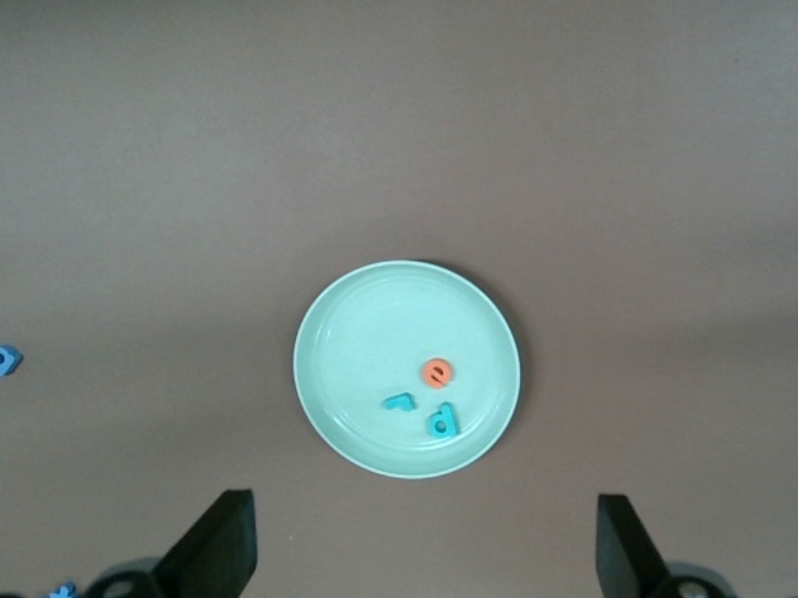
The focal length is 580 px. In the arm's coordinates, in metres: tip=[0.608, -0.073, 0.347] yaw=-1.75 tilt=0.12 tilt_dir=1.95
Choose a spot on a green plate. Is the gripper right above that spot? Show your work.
Green plate: pixel (346, 355)
Spot straight below the gripper: (494, 291)
Gap right in the image: about -0.134 m
Gap up in the image: about -0.058 m
Image right, in the arm's axes = (cos(yaw), sin(yaw)) = (cos(-1.75), sin(-1.75)) = (-0.178, -0.984)
Image up, in the arm's axes = (-sin(yaw), cos(yaw)) = (0.984, -0.178)
Move = gap right * image right + gap up * image up = -0.134 * (-0.178, -0.984) + (-0.058) * (0.984, -0.178) = (-0.033, 0.142) m
Goal = tip + move = (0.608, -0.073) + (-0.033, 0.142) = (0.575, 0.069) m
Distance to move = sqrt((-0.033)^2 + 0.142^2) = 0.146 m
Lined up (within 0.02 m)? 0.146 >= 0.02, so no
